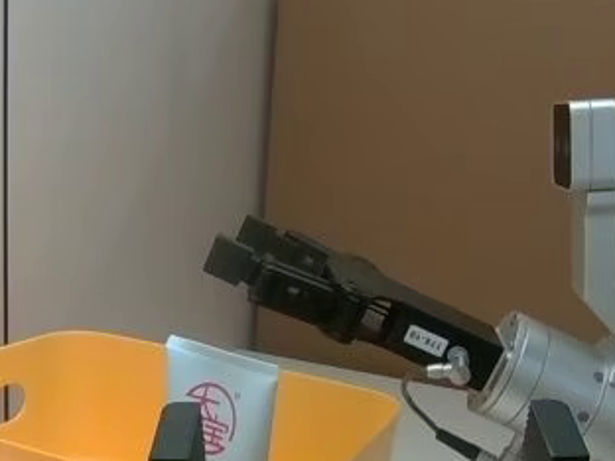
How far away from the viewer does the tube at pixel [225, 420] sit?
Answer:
16.1 inches
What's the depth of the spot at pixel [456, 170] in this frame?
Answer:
36.2 inches
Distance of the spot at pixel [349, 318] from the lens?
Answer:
13.9 inches
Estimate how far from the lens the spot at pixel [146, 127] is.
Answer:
30.4 inches
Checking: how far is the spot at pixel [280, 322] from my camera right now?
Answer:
40.5 inches
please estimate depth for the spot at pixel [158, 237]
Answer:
32.2 inches
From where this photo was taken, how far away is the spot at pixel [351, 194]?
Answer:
38.4 inches
